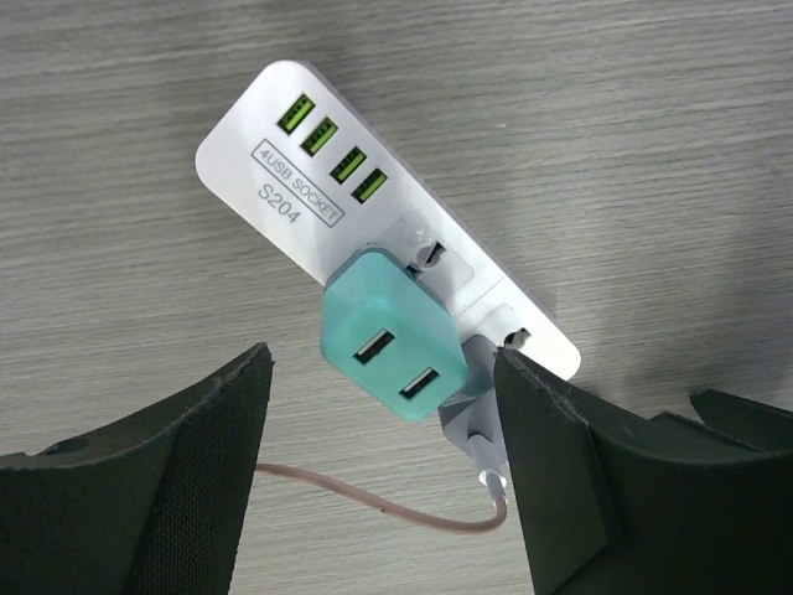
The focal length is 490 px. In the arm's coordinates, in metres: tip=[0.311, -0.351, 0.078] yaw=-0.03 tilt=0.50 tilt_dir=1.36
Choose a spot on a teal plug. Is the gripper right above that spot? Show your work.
Teal plug: at (389, 337)
Spot straight below the gripper: (386, 360)
Gap right in the picture ≈ 0.000 m
Gap up in the picture ≈ 0.011 m
Picture right, in the arm's axes = (cos(yaw), sin(yaw)) = (cos(-0.03), sin(-0.03)) = (1.000, -0.030)
Picture up, in the arm's axes = (-sin(yaw), cos(yaw)) = (0.030, 1.000)
Move = gap right × picture right + gap up × picture up = 0.000 × (1.000, -0.030) + 0.011 × (0.030, 1.000) = (0.000, 0.011) m
New position = tip + move = (0.311, -0.351) + (0.000, 0.011) = (0.311, -0.340) m
Length of the move = √(0.000² + 0.011²) = 0.011 m
Lined up (within 0.02 m)? 0.011 < 0.02, so yes
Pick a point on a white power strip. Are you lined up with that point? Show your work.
White power strip: at (281, 189)
Spot straight below the gripper: (386, 360)
Gap right in the picture ≈ -0.031 m
Gap up in the picture ≈ 0.046 m
Picture right, in the arm's axes = (cos(yaw), sin(yaw)) = (cos(-0.03), sin(-0.03)) = (1.000, -0.030)
Picture up, in the arm's axes = (-sin(yaw), cos(yaw)) = (0.030, 1.000)
Move = gap right × picture right + gap up × picture up = -0.031 × (1.000, -0.030) + 0.046 × (0.030, 1.000) = (-0.030, 0.047) m
New position = tip + move = (0.311, -0.351) + (-0.030, 0.047) = (0.281, -0.304) m
Length of the move = √((-0.030)² + 0.047²) = 0.056 m
Lined up (within 0.02 m)? 0.056 ≥ 0.02, so no
